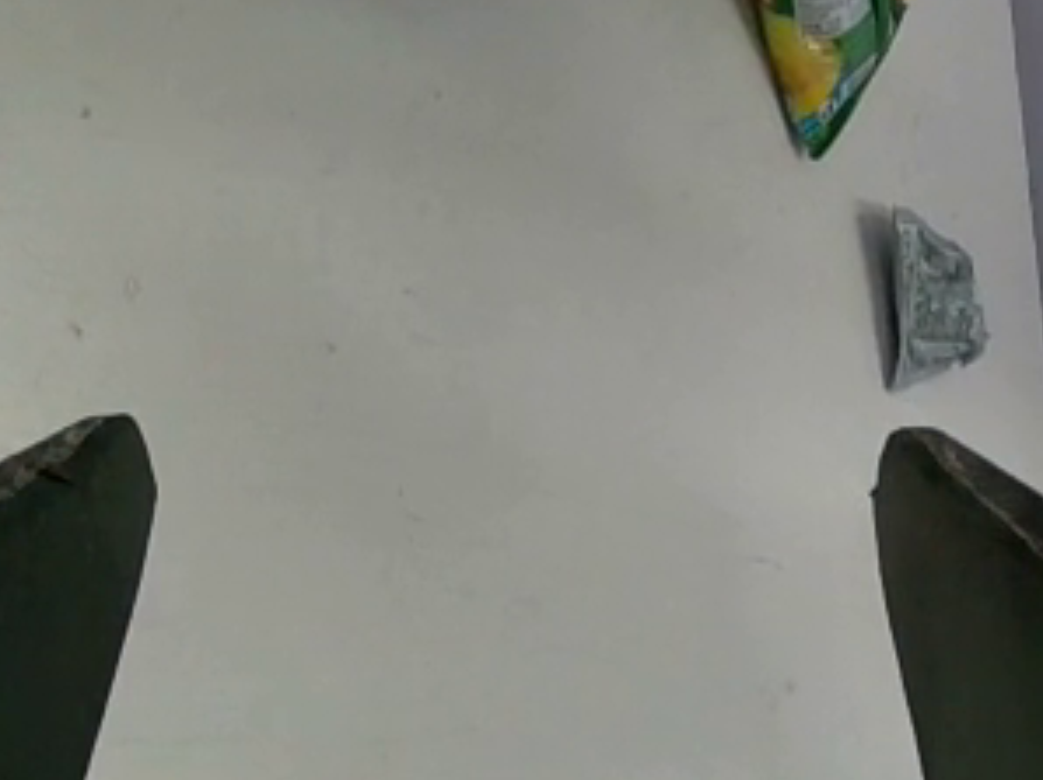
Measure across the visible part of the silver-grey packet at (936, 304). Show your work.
Real span ≈ 7.2 cm
Edge pixels: (934, 227), (938, 371)
Apparent span = √((938 − 934)² + (371 − 227)²) = 144 px
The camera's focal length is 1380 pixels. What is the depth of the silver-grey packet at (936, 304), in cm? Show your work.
Distance from the camera = focal length × real span / apparent span = 1380 × 7.2 / 144 = 69.0 cm
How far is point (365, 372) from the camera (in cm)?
40.2
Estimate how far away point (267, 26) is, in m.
0.40
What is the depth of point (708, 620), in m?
0.52
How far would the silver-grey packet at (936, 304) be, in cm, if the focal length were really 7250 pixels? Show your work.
Distance from the camera = focal length × real span / apparent span = 7250 × 7.2 / 144 = 362.5 cm
